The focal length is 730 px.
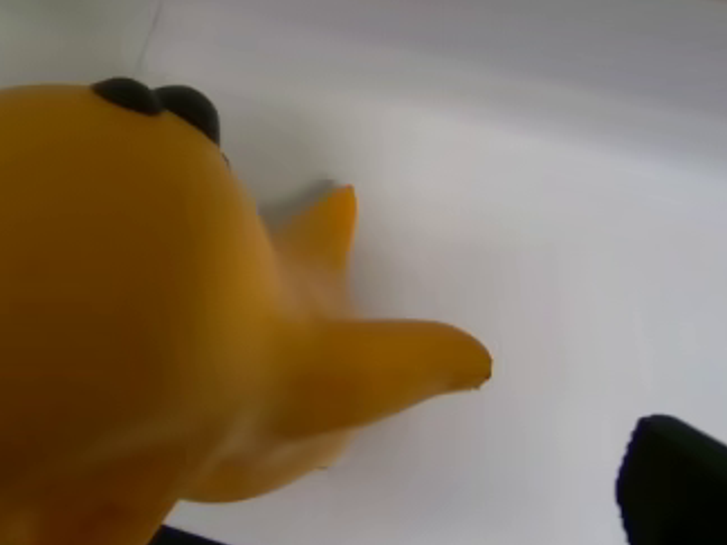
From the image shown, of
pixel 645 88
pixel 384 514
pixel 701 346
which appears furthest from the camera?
pixel 645 88

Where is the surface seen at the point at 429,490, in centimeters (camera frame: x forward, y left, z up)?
(19.0, -1.5, -5.4)

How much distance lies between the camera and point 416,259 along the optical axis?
0.21m

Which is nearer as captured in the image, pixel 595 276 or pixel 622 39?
pixel 595 276

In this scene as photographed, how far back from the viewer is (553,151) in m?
0.22

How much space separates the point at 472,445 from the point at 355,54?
0.12m

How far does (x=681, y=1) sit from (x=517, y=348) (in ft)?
0.41

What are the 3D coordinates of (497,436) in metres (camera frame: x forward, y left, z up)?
(0.195, -0.033, -0.041)

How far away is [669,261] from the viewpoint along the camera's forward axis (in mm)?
214

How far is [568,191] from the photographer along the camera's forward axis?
0.22 meters

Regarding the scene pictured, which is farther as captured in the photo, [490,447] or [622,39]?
[622,39]

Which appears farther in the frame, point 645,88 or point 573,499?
point 645,88

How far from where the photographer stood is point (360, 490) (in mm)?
187

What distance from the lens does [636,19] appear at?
23.6cm

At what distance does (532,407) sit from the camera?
0.652ft

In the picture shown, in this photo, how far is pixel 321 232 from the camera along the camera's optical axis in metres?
0.20

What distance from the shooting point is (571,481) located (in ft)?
0.64

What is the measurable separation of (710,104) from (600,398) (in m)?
0.10

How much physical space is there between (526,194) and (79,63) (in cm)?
14.0

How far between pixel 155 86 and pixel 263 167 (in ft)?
0.14

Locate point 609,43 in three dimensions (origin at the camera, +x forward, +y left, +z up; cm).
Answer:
(23.3, -7.4, 7.0)

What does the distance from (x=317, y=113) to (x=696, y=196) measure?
0.358ft

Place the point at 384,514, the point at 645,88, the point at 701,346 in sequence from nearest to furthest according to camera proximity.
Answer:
the point at 384,514, the point at 701,346, the point at 645,88
